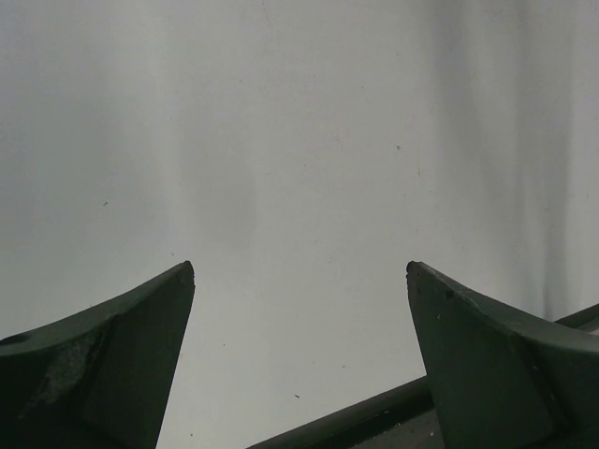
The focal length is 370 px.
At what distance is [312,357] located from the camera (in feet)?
1.100

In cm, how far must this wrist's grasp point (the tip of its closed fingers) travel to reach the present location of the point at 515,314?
8.1

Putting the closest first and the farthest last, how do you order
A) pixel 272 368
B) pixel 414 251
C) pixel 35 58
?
pixel 35 58
pixel 272 368
pixel 414 251

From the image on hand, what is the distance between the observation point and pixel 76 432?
7.6cm

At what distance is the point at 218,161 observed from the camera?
27.9 centimetres

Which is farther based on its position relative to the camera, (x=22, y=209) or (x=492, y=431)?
(x=22, y=209)

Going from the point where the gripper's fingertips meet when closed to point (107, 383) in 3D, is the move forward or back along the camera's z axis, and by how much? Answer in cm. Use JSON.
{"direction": "back", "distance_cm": 6.4}

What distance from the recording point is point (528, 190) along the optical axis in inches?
18.33

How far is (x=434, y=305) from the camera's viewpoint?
11.6 cm

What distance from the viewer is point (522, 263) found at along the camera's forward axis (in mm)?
476

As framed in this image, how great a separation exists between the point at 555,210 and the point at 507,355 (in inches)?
20.78

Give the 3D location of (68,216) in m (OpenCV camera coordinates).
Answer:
(-0.153, -0.007, 0.237)

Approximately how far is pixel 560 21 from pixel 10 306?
2.128ft

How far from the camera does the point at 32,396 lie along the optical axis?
63 millimetres

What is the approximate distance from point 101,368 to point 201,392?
0.231 m

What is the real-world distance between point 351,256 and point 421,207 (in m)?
0.099

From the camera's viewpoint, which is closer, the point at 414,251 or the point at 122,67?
the point at 122,67

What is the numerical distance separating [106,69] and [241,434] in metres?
0.299

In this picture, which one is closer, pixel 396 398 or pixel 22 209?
pixel 22 209

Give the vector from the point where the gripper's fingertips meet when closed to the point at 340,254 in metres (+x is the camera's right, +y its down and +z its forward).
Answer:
(0.036, 0.008, 0.190)

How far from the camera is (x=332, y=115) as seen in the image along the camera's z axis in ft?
1.054

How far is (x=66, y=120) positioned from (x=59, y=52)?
41mm

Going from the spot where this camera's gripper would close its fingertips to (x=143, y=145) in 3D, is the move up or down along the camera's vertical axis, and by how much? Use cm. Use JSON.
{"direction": "up", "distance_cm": 7.5}

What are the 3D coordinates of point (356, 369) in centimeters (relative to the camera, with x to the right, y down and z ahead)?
(5.3, 14.1, 36.1)

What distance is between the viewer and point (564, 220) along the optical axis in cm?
51.4

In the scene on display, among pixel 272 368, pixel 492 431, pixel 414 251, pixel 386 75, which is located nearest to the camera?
pixel 492 431

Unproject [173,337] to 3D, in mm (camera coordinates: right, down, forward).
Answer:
(-45, 39, 128)
